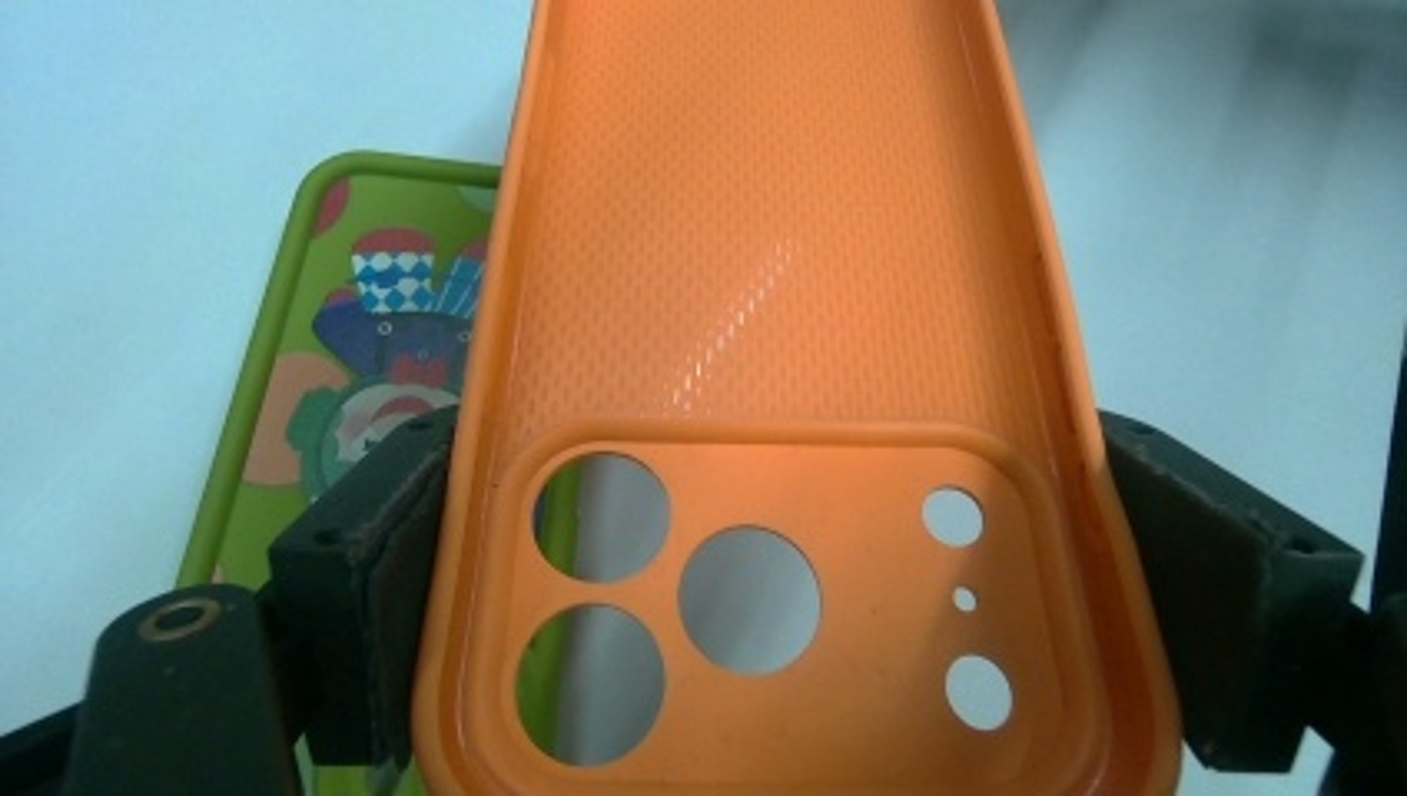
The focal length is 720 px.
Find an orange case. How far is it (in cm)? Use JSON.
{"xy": [778, 316], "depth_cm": 9.1}
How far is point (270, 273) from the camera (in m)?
0.17
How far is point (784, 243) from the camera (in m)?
0.10
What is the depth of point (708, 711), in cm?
7.0
